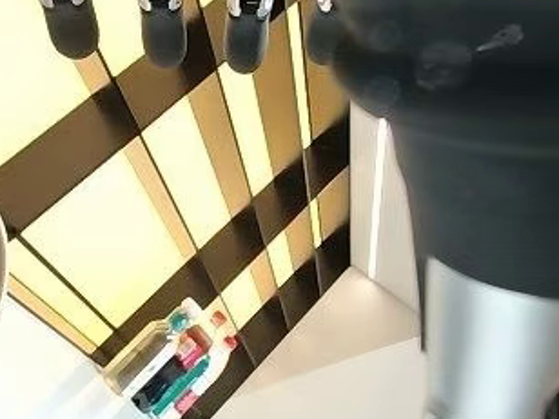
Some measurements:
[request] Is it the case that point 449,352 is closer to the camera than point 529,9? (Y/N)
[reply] N
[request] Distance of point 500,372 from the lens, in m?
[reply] 0.103 m
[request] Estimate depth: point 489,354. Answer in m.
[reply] 0.101 m
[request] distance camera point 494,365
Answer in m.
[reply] 0.102 m
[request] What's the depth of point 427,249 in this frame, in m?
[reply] 0.097 m
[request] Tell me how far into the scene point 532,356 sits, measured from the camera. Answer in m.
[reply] 0.096 m
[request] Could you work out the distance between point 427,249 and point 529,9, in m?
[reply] 0.048 m
